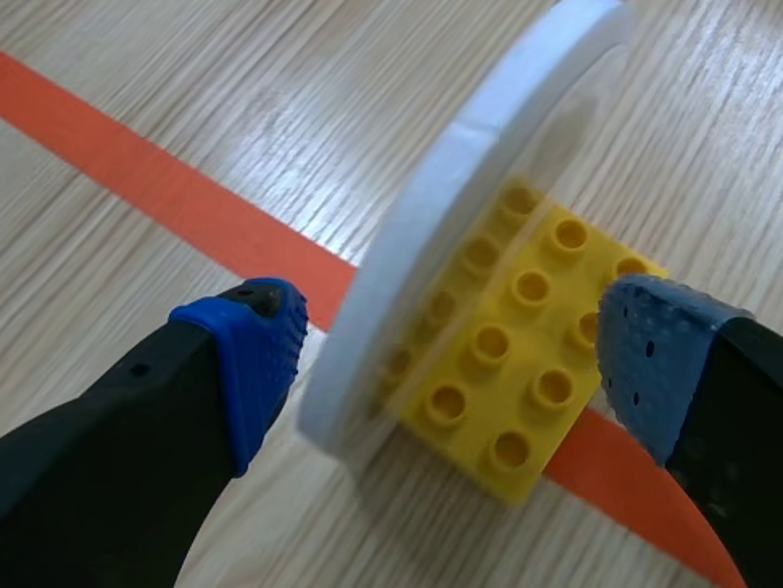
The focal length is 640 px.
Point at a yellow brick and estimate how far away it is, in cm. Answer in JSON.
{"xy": [517, 361], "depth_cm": 13.9}
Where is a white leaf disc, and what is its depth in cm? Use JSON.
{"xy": [477, 187], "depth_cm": 7.6}
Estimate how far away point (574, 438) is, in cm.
15.3
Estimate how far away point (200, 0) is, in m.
0.224
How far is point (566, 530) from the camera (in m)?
0.145
